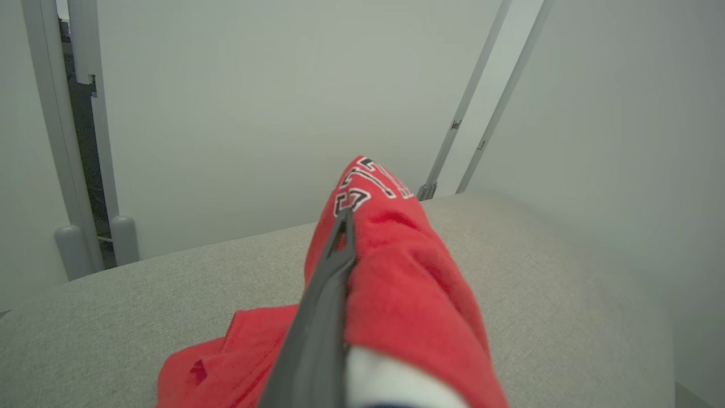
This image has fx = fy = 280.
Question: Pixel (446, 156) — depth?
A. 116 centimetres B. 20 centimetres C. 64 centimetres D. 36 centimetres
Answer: A

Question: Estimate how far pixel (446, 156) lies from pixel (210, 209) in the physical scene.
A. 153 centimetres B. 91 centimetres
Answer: B

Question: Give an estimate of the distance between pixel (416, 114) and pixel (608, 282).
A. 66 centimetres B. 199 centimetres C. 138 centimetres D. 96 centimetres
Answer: A

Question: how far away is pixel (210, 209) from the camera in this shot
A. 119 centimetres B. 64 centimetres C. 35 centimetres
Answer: B

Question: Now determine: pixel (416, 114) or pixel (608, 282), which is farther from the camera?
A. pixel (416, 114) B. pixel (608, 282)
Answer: A

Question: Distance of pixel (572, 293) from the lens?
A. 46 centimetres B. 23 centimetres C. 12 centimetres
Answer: A

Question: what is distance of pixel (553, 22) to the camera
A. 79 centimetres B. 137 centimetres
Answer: A

